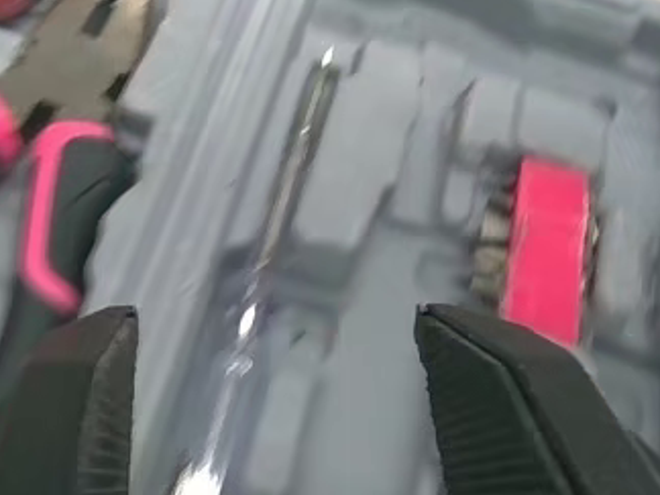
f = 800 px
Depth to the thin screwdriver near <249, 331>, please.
162 mm

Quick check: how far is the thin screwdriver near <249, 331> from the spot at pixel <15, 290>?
47 mm

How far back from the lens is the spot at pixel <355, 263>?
175 mm

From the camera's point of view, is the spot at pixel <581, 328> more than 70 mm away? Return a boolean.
true

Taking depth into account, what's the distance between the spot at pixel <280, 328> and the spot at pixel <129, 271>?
33 mm

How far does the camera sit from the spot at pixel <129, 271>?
155 mm

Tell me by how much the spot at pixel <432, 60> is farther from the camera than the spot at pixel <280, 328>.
49 mm

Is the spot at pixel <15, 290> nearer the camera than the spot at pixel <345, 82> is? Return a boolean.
true

